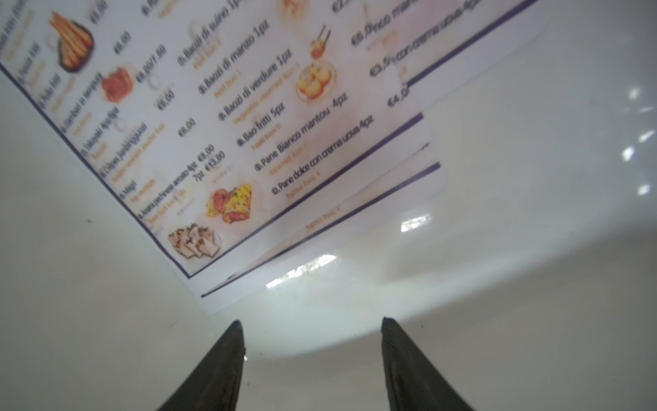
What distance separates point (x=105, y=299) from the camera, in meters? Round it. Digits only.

0.15

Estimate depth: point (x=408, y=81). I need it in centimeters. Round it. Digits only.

9

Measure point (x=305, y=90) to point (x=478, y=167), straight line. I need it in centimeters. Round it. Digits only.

8

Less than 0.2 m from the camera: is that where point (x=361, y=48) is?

yep

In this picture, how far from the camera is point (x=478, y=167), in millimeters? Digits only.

94

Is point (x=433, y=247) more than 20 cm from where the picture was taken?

nope

